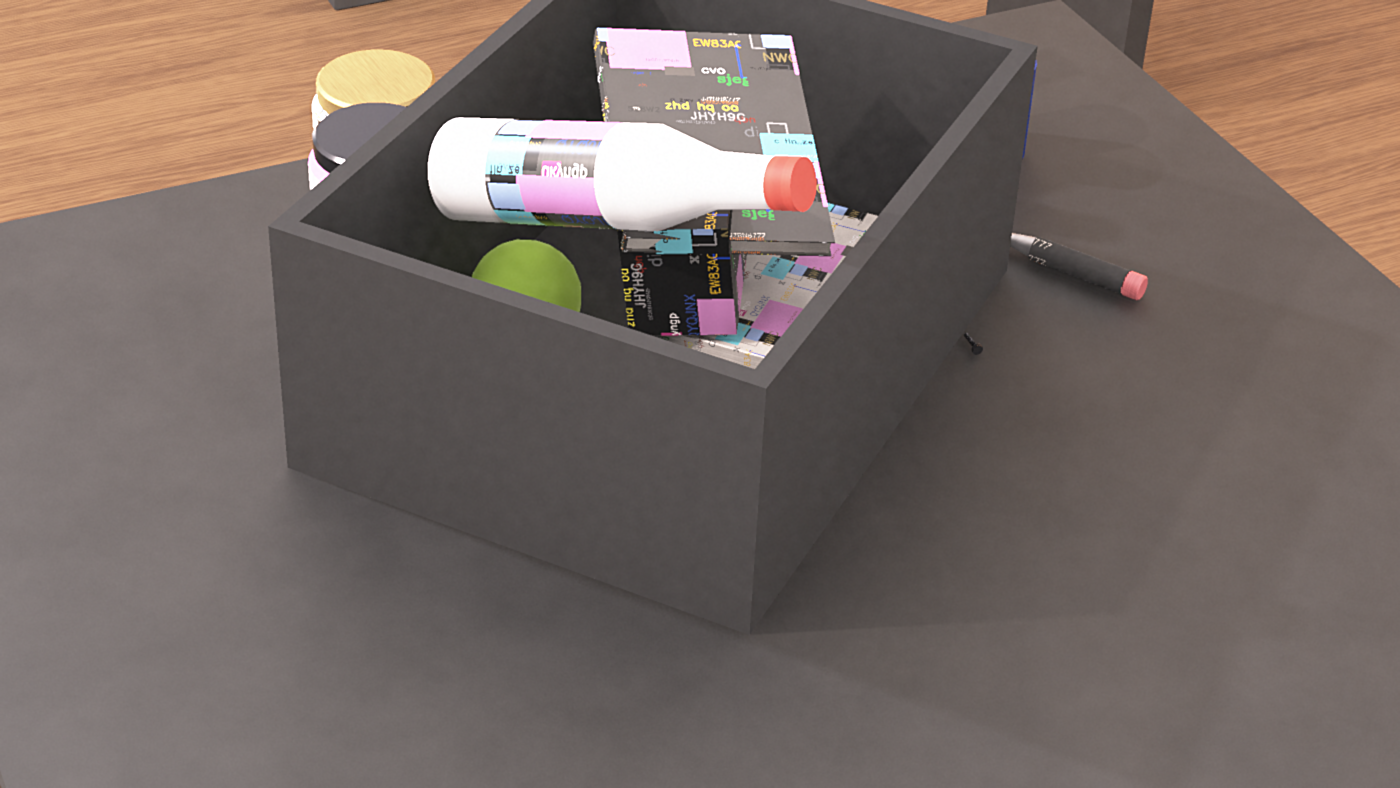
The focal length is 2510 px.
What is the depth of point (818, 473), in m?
1.401
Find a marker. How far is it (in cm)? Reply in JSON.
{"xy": [1081, 265], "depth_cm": 164.6}
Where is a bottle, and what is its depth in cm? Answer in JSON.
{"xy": [602, 175], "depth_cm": 139.0}
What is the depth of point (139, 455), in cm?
147.5
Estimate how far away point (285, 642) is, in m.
1.355
